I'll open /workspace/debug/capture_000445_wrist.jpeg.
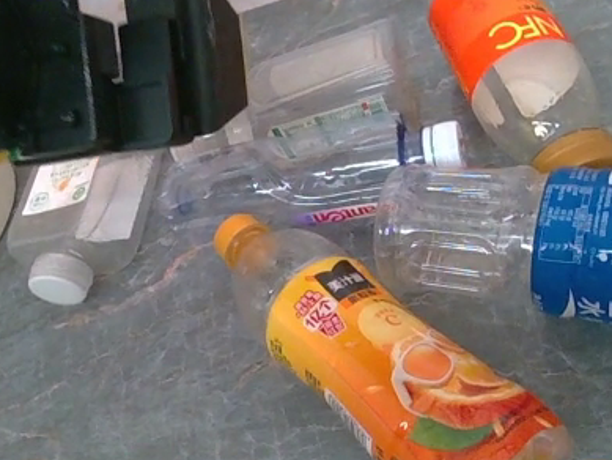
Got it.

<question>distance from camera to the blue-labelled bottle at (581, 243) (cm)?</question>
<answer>24.7 centimeters</answer>
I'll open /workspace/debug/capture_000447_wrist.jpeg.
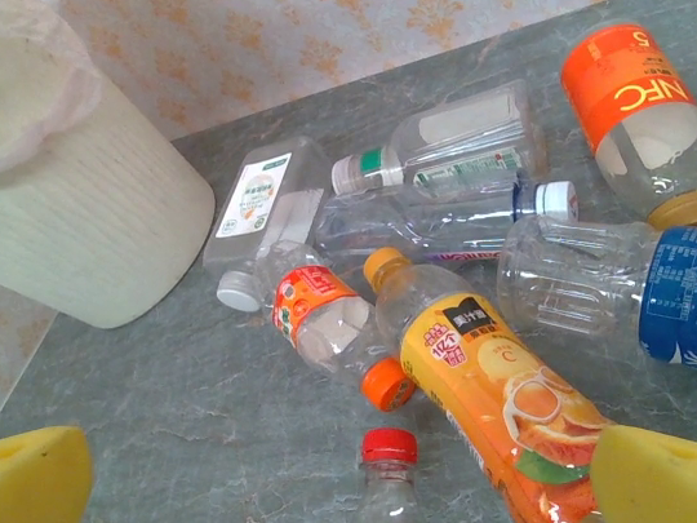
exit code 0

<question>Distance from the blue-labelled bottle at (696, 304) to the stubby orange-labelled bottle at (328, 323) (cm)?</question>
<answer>19.7 centimeters</answer>
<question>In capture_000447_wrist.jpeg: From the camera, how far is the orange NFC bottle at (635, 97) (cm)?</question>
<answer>28.6 centimeters</answer>
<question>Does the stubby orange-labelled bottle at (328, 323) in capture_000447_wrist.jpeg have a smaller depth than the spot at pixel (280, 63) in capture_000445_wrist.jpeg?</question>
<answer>Yes</answer>
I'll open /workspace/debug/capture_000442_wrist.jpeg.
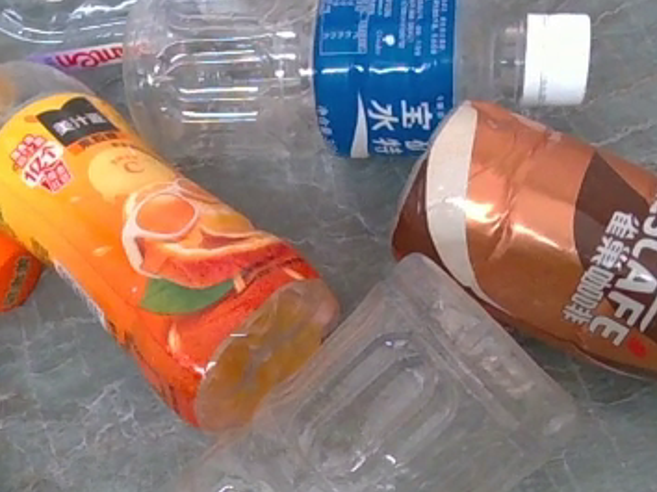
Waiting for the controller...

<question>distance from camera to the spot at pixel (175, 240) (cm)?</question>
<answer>22.0 centimeters</answer>
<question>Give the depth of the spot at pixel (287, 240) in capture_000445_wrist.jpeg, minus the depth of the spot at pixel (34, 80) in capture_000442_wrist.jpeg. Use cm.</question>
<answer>4.3 centimeters</answer>
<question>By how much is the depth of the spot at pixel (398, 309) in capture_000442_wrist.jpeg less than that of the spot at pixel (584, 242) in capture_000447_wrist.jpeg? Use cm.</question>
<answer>7.5 centimeters</answer>
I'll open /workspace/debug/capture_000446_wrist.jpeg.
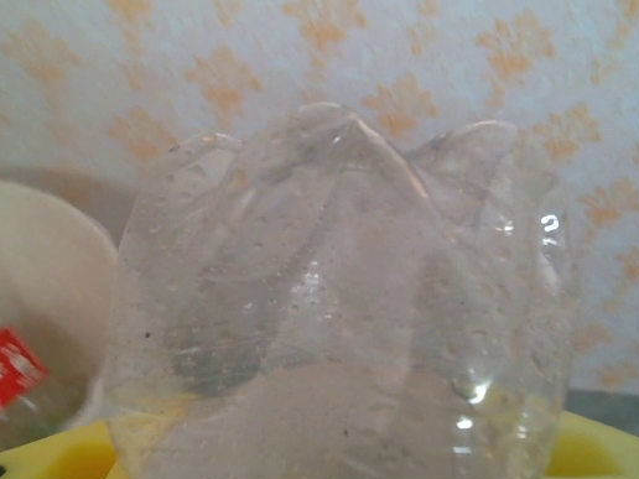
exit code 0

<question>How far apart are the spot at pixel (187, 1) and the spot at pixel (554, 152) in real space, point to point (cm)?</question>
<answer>31.9 centimeters</answer>
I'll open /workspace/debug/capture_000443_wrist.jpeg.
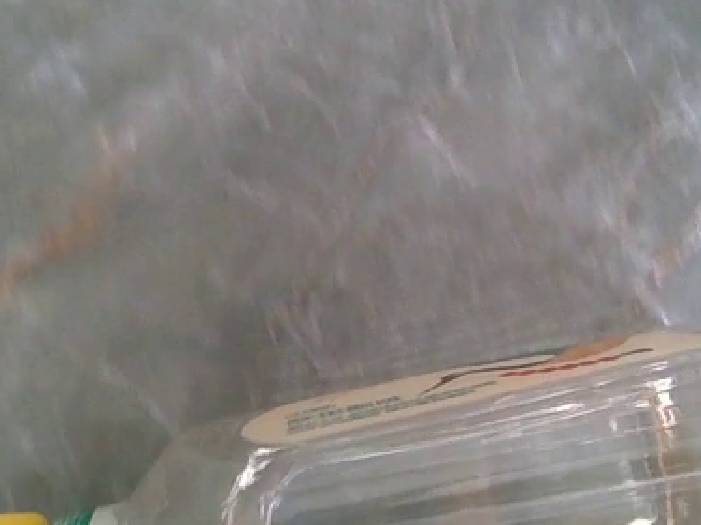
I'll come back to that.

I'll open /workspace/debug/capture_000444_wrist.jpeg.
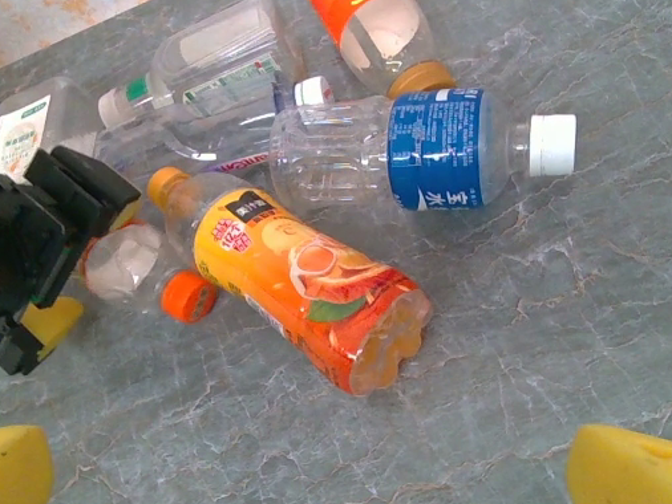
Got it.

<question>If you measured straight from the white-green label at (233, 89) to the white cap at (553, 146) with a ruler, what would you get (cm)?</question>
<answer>21.9 centimeters</answer>
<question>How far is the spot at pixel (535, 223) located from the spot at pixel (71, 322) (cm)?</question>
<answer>29.6 centimeters</answer>
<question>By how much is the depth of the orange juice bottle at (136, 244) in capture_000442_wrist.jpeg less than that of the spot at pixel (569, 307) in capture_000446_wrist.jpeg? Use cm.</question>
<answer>30.0 centimeters</answer>
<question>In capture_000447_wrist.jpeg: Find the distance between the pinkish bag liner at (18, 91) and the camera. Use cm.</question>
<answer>38.2 centimeters</answer>
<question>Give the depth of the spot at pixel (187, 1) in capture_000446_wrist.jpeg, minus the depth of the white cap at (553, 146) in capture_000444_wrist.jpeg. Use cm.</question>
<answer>8.7 centimeters</answer>
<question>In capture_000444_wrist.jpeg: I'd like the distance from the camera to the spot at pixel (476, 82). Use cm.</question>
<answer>34.2 centimeters</answer>
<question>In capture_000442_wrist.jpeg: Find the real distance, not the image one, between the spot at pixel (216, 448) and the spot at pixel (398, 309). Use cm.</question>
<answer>6.3 centimeters</answer>
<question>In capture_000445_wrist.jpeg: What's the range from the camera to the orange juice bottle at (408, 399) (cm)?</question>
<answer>23.5 centimeters</answer>
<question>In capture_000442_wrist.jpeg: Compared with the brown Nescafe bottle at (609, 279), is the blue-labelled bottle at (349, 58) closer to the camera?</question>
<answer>No</answer>
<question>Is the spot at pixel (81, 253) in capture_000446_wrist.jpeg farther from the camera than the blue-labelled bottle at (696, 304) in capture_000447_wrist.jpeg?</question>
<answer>Yes</answer>
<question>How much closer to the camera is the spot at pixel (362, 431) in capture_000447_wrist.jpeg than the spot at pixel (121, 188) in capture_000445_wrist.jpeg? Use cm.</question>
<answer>9.1 centimeters</answer>
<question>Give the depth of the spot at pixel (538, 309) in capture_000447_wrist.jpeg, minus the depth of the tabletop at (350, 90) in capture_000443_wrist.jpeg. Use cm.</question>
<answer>10.6 centimeters</answer>
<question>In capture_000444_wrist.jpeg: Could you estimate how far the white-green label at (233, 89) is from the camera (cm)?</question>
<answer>36.6 centimeters</answer>
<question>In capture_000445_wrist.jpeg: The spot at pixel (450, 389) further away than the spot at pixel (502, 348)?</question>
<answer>No</answer>
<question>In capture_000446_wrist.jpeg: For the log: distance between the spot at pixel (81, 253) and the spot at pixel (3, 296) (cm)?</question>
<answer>11.2 centimeters</answer>
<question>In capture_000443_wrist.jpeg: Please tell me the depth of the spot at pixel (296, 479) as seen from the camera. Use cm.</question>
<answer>14.3 centimeters</answer>
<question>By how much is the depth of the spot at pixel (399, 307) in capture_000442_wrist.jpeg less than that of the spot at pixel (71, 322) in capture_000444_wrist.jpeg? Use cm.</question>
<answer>15.7 centimeters</answer>
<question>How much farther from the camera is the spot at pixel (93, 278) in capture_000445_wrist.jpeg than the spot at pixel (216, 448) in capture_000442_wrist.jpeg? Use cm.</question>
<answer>24.1 centimeters</answer>
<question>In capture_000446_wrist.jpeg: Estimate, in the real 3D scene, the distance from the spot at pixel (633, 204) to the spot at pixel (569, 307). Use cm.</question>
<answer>13.1 centimeters</answer>
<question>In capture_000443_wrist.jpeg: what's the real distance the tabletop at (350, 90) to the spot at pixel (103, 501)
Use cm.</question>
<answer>9.5 centimeters</answer>
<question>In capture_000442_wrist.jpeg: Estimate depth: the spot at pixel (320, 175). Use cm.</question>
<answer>29.3 centimeters</answer>
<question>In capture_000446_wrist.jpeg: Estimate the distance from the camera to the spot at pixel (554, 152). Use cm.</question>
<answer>41.3 centimeters</answer>
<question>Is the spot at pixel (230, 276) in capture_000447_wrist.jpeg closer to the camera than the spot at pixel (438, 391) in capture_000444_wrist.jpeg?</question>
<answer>No</answer>
